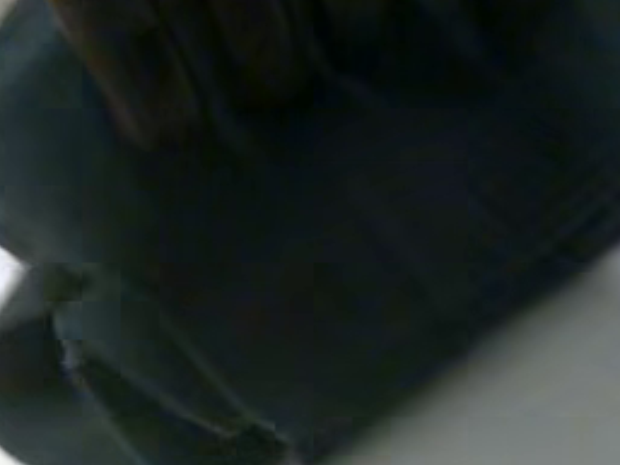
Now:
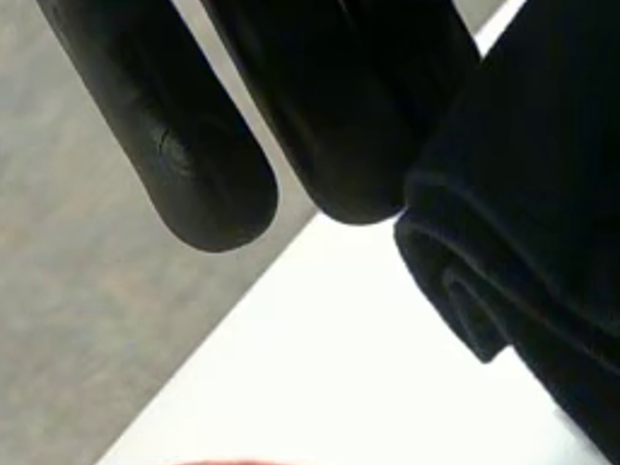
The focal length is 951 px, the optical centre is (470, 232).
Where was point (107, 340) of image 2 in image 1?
out of view
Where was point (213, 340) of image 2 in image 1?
out of view
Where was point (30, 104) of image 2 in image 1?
out of view
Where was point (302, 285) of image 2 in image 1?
out of view
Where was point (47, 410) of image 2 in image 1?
out of view
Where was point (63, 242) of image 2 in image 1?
out of view
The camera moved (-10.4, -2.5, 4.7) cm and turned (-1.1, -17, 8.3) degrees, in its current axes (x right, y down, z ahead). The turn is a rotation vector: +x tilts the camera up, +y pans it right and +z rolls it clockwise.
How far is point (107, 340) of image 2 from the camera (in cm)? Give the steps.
Match in image 1: out of view, so can't triangulate
Depth ≈ 60.3 cm
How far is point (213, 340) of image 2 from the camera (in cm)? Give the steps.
Match in image 1: out of view, so can't triangulate
Depth ≈ 60.8 cm
